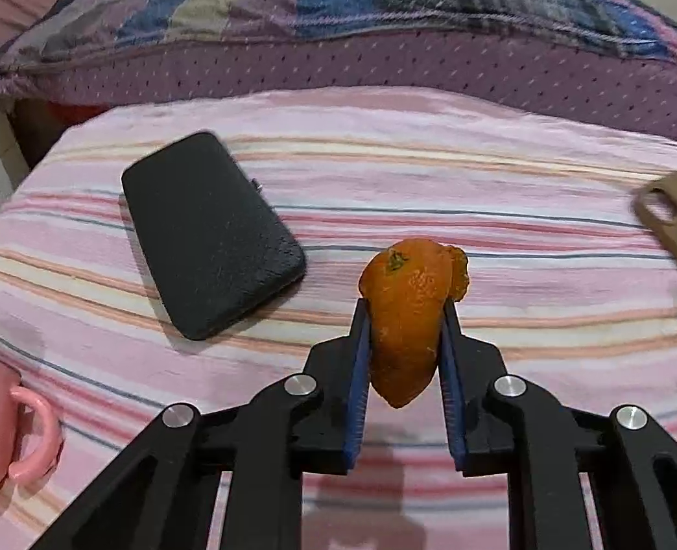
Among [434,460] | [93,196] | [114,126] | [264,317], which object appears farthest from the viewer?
[114,126]

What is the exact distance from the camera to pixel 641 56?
51.0cm

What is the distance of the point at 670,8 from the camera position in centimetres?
120.1

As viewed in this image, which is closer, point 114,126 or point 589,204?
point 589,204

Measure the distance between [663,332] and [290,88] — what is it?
29.12 inches

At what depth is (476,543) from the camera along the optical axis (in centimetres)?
12.2

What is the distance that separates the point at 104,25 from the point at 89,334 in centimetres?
98.1

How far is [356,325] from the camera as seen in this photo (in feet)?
0.355

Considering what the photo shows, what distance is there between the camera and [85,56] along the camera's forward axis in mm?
732

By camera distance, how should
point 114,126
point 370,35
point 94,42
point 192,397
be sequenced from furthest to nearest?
point 94,42, point 370,35, point 114,126, point 192,397

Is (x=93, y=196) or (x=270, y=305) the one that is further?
(x=93, y=196)

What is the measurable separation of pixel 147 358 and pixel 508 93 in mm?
717

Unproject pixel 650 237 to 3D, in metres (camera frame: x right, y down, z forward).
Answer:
(0.196, -0.017, 0.198)

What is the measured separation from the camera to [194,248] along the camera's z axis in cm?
21.1

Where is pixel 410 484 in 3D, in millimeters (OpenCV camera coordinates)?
(25, 84, 143)

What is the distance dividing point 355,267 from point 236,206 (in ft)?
0.256

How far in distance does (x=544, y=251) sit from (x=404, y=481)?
0.470ft

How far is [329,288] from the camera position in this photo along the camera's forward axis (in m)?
0.206

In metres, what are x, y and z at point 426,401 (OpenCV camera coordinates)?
(0.036, 0.055, 0.164)

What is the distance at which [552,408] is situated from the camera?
69 mm

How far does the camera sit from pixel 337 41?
2.070 ft

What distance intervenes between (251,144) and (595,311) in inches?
9.70

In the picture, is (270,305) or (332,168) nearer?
(270,305)
